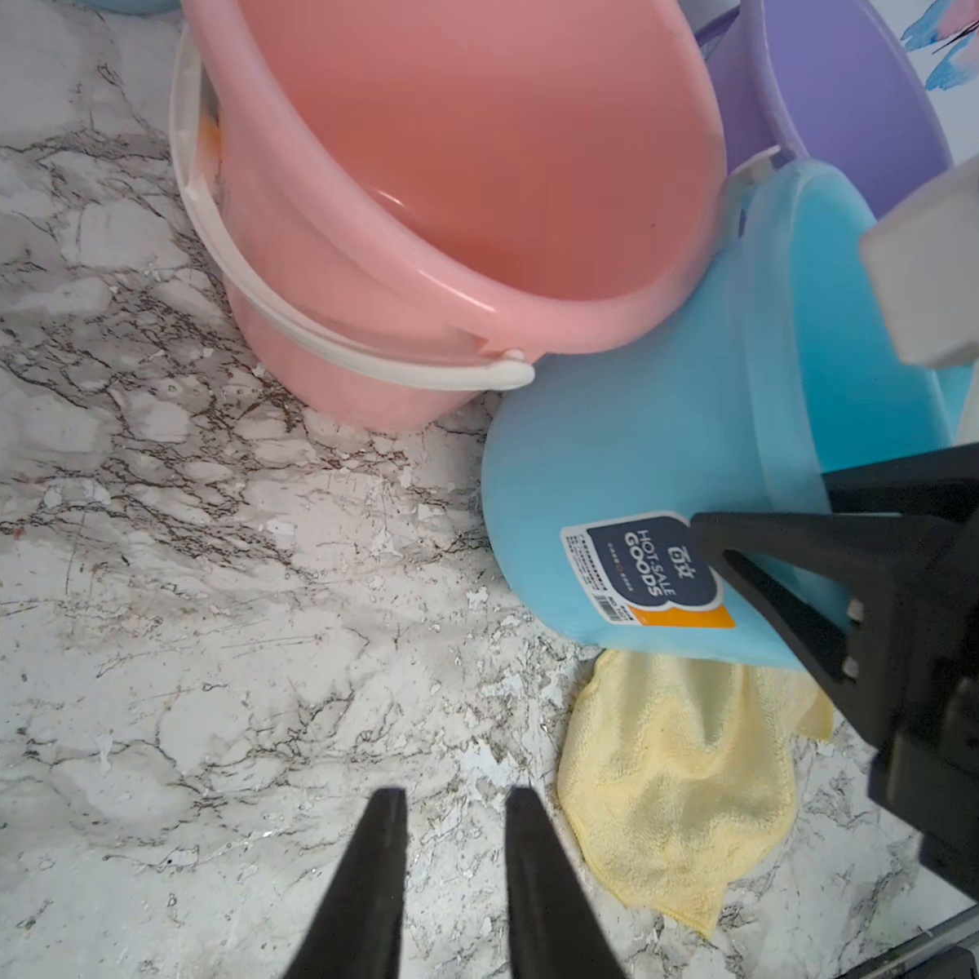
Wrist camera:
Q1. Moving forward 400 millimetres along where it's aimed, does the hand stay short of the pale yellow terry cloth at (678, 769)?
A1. no

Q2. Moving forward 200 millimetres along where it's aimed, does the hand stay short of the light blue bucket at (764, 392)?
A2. no

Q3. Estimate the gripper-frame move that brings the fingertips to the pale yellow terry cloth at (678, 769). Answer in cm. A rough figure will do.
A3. 14 centimetres right, 21 centimetres down and 17 centimetres forward

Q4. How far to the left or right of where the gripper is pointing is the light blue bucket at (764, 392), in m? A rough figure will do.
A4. 0.10 metres right

